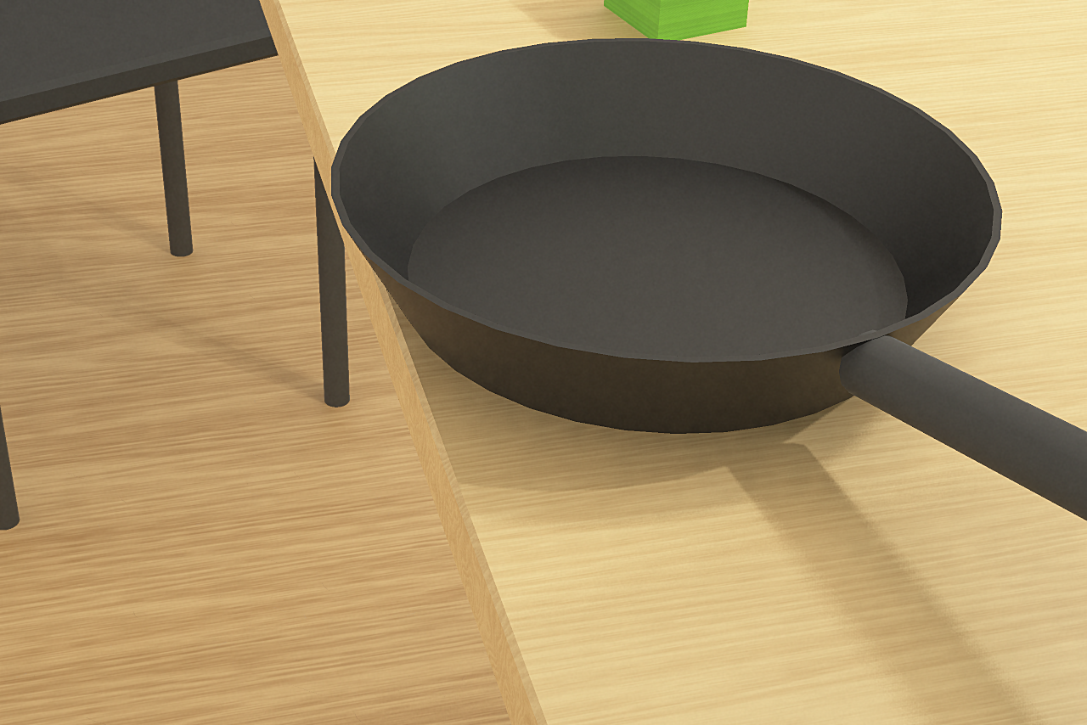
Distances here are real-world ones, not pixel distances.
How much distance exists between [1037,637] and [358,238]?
252 mm

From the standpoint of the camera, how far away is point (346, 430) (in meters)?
1.901

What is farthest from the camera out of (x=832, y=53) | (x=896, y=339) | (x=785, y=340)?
(x=832, y=53)

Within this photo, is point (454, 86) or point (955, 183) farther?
point (454, 86)

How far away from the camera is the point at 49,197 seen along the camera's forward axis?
229.8 cm

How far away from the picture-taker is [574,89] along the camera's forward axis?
0.731 m

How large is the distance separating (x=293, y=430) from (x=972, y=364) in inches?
52.89

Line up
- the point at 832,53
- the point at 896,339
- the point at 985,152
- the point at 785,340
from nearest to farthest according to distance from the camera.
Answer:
the point at 896,339, the point at 785,340, the point at 985,152, the point at 832,53

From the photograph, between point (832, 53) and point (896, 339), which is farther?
point (832, 53)

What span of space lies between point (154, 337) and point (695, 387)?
1564 mm

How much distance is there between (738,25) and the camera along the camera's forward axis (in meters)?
0.859

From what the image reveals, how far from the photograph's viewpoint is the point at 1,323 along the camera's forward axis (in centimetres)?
205.1

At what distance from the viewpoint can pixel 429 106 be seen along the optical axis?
2.287ft

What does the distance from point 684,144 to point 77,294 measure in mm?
1503

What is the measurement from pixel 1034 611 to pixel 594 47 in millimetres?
320

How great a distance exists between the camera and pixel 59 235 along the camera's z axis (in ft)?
7.281

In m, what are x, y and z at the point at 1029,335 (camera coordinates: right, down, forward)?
(0.176, -0.010, 0.641)

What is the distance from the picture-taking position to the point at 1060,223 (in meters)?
0.710

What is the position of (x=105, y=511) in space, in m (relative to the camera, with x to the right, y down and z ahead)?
(-0.440, 0.150, 1.776)

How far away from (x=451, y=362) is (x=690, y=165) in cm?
17.8

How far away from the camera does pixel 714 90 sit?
0.733 meters

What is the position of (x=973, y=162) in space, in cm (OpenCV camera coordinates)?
(15.9, -7.4, 65.4)

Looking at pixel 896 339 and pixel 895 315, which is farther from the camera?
pixel 895 315
